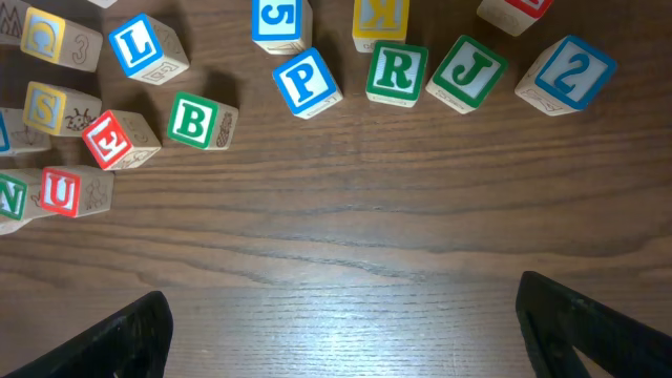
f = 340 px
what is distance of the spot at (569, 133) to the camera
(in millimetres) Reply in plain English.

Seen from the camera, the spot at (569, 133) lies at a depth of 206 millimeters.

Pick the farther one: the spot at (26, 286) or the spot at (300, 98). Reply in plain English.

Comparing the spot at (300, 98) and the spot at (26, 286), the more distant object is the spot at (26, 286).

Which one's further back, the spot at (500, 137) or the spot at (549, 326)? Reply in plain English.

For the spot at (500, 137) versus the spot at (549, 326), the deeper object is the spot at (500, 137).

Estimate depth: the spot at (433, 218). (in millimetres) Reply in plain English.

The distance between the lens and the spot at (433, 218) is 225 millimeters.

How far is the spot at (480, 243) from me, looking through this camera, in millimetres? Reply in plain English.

In camera coordinates, the spot at (480, 243) has a depth of 222 millimeters.

